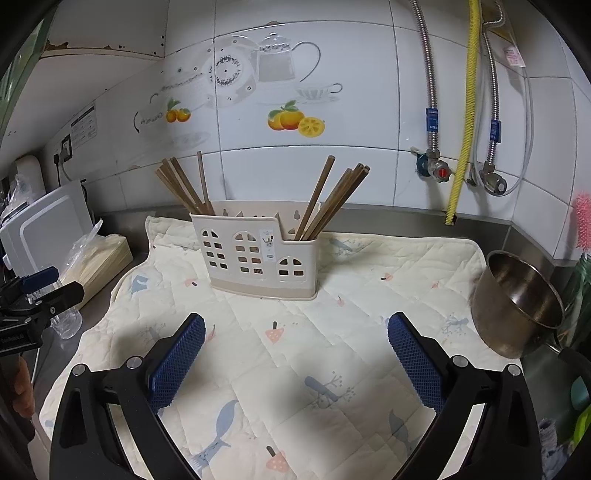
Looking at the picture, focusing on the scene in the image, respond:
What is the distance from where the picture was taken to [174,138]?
0.386 metres

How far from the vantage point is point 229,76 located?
31.3 cm

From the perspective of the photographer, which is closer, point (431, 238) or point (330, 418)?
point (330, 418)

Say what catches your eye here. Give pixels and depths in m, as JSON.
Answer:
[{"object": "beige holder", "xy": [258, 254], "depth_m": 0.323}, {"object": "cloth", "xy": [295, 369], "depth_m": 0.250}]

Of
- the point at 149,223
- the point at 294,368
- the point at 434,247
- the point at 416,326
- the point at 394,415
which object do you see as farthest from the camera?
the point at 149,223

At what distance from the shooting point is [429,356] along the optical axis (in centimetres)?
6.9

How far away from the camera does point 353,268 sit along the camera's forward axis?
409 mm

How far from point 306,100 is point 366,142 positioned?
12.6 centimetres

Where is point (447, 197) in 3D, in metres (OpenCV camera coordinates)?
(0.300, -0.105, 0.365)

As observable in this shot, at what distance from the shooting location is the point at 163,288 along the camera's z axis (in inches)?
14.99

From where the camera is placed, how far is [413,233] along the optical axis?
389 millimetres

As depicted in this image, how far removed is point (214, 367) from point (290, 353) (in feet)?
0.329

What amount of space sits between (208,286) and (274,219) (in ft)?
0.644

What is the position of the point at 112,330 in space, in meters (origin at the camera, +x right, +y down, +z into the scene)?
(-0.317, 0.138, 0.282)

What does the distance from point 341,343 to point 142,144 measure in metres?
0.568

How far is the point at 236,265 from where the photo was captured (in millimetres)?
344

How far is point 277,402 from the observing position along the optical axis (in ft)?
0.692

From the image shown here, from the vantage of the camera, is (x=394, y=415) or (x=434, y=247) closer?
(x=394, y=415)
